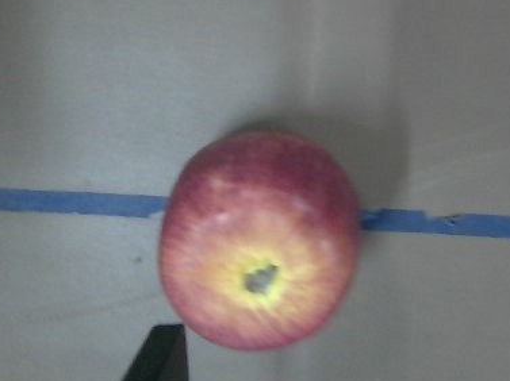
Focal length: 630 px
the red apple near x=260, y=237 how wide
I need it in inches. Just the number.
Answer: 2.8
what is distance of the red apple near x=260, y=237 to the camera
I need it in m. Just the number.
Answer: 0.216
